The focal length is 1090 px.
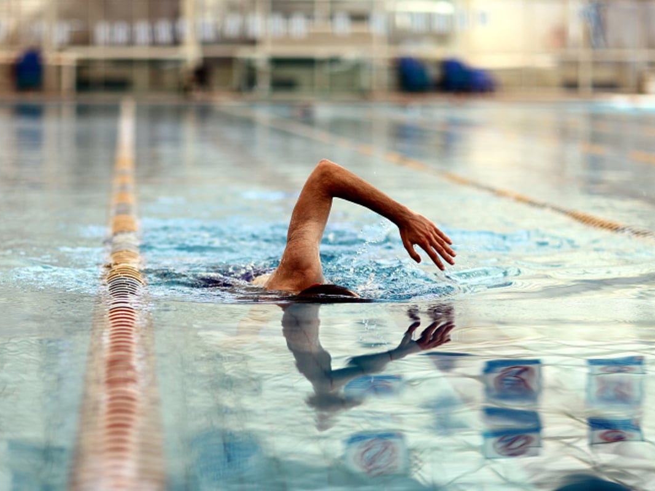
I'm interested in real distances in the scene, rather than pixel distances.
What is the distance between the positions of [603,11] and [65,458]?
30.6 metres

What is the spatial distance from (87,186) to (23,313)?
4.52 m

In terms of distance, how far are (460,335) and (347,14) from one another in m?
27.3

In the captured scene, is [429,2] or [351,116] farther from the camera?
[429,2]

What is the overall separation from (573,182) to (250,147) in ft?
15.0

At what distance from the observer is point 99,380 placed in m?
2.46

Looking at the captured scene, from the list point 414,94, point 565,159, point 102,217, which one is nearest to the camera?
point 102,217

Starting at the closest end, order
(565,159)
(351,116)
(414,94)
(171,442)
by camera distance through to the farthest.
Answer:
(171,442) → (565,159) → (351,116) → (414,94)

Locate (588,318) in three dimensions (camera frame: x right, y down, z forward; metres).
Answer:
(0.77, 0.22, 3.23)

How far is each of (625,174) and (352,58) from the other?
70.0 feet

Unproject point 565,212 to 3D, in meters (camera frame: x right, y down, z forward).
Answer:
(1.35, -0.19, 6.15)

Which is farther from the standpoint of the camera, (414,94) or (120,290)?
(414,94)

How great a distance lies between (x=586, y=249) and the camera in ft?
15.7

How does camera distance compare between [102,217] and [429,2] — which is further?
[429,2]

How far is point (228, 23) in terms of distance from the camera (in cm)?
2904

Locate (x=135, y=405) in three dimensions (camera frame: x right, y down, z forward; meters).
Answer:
(-0.40, 0.33, 2.26)

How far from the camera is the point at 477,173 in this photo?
29.0ft

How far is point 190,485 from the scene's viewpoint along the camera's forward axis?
183 cm

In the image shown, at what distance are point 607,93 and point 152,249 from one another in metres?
27.9

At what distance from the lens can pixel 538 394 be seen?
7.74 feet

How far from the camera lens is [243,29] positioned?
29114 mm

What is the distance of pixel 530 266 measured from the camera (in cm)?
434

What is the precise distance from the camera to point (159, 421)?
7.10ft
